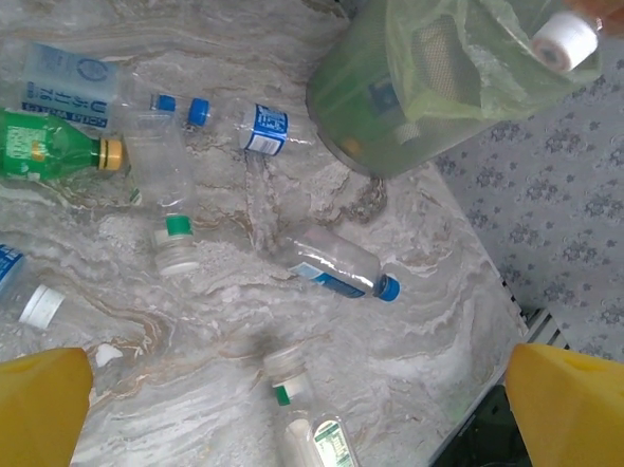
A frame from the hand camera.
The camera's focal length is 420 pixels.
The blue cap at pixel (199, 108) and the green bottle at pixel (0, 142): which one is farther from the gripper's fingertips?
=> The blue cap.
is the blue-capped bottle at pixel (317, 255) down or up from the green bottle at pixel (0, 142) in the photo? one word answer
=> Down.
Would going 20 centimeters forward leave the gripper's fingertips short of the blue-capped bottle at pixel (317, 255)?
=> Yes.
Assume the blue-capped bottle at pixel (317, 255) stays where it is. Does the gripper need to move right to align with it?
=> Yes.
